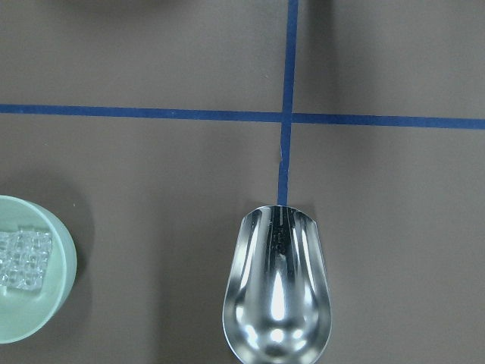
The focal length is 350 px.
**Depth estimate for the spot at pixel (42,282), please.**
Around 36.4 cm.

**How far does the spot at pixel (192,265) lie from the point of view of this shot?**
Around 36.3 cm.

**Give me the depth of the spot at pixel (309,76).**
Around 35.6 cm.

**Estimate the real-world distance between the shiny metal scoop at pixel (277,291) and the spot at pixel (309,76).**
Around 21.3 cm.

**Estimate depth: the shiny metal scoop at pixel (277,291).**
Around 32.5 cm.

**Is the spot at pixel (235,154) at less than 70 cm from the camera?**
Yep.

